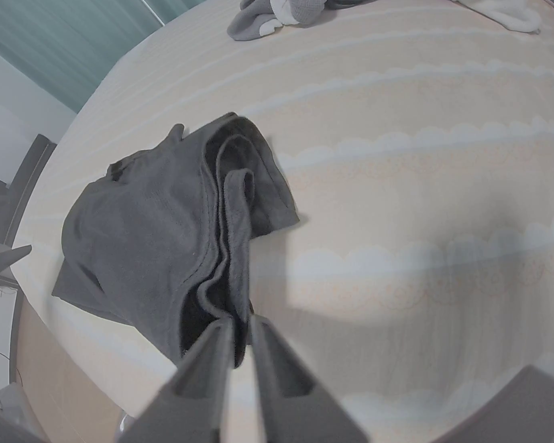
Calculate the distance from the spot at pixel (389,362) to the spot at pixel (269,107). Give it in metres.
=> 0.211
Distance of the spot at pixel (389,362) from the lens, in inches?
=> 3.6
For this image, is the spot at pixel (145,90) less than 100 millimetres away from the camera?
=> No.
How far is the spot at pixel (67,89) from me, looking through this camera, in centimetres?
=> 121.2
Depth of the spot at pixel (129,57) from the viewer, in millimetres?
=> 734
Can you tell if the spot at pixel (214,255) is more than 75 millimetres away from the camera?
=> Yes.
